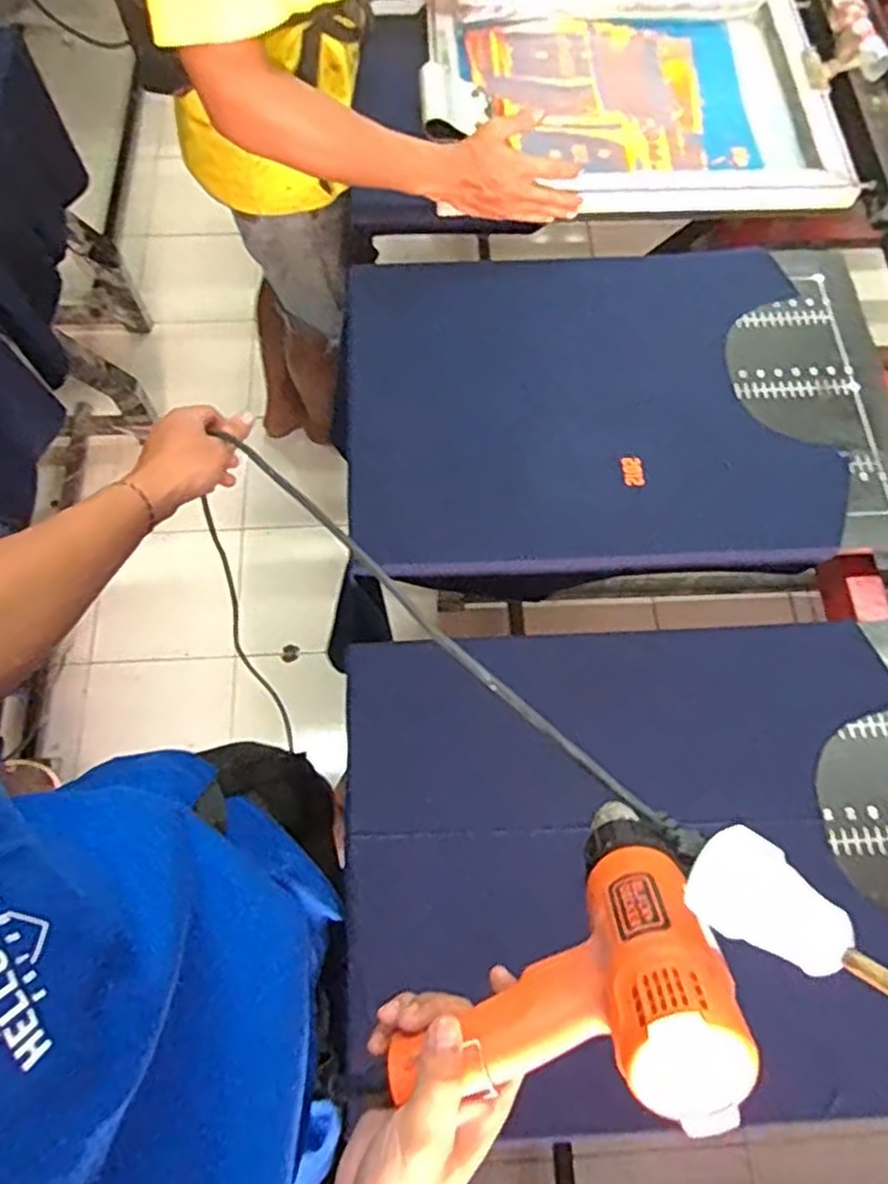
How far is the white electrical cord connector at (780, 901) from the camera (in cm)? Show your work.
Opposite edges: (698, 856), (853, 949)
Physical size ≈ 8.7 cm
Size in pixels = √((853 - 698)² + (949 - 856)²) = 181 px
Focal length ≈ 740 px
Depth = focal length × physical size / size in pixels = 740 × 8.7 / 181 = 35.6 cm
